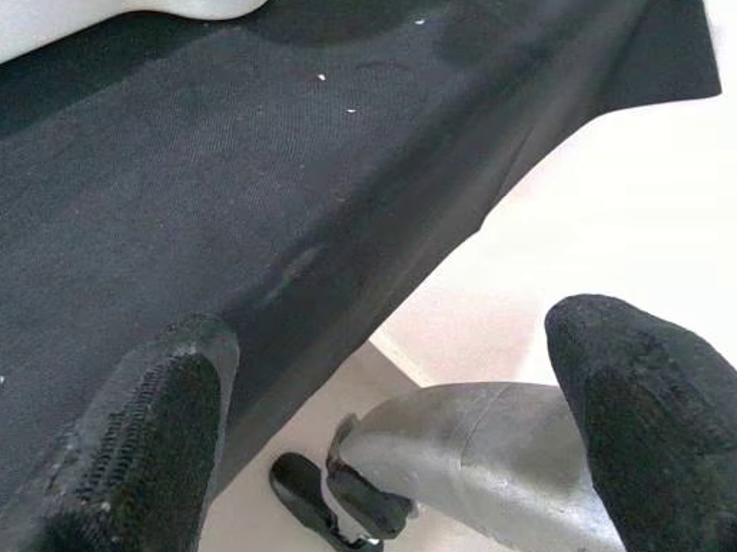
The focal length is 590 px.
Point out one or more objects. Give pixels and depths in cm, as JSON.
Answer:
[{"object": "black cloth", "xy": [181, 165], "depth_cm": 17.3}]

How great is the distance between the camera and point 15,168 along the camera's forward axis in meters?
0.16

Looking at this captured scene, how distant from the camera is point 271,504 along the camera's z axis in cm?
81.1

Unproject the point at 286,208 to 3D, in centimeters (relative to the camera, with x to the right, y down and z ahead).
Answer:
(-2.4, -2.0, 17.6)

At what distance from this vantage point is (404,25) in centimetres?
23.0

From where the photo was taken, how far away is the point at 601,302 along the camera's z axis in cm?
9.6

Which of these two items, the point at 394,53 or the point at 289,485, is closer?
the point at 394,53

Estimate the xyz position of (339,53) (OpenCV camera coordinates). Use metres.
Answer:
(-0.010, -0.082, 0.214)

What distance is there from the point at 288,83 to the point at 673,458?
0.17 meters

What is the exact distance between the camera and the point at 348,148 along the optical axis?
0.639 feet

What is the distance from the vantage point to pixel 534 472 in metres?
0.35

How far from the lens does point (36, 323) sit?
0.454 ft

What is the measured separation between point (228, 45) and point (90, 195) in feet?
0.25

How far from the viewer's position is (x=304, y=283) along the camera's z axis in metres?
0.17

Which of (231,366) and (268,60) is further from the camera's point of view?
(268,60)

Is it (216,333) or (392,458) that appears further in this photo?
(392,458)

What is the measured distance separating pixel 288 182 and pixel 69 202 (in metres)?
0.06

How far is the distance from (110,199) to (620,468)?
0.14 meters
